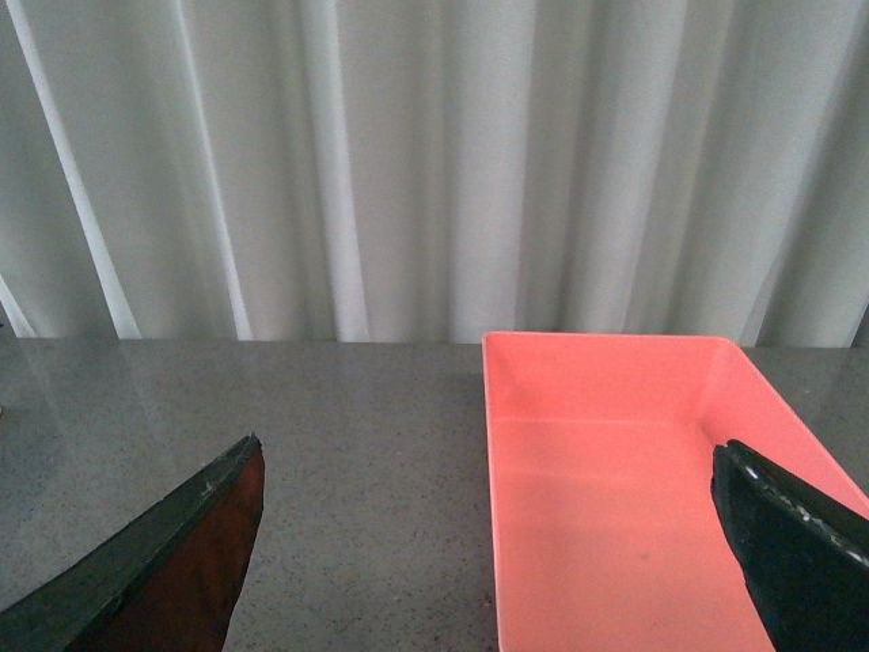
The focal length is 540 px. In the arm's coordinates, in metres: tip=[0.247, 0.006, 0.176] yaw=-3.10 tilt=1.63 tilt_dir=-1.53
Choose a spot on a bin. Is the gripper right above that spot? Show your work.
Bin: at (611, 491)
Going straight down, the gripper lands: below the image
Error right in the image ≈ 0.143 m
Error up in the image ≈ 0.295 m
Image right, in the arm's axes = (cos(yaw), sin(yaw)) = (cos(-3.10), sin(-3.10)) = (-0.999, -0.042)
Image up, in the arm's axes = (-sin(yaw), cos(yaw)) = (0.042, -0.999)
Move = error right · image right + error up · image up = 0.143 · (-0.999, -0.042) + 0.295 · (0.042, -0.999) = (-0.130, -0.301) m
Target = tip + move = (0.247, 0.006) + (-0.130, -0.301) = (0.117, -0.295) m
Distance to move = √((-0.130)² + (-0.301)²) = 0.328 m
Lined up (within 0.02 m)? 0.328 ≥ 0.02, so no
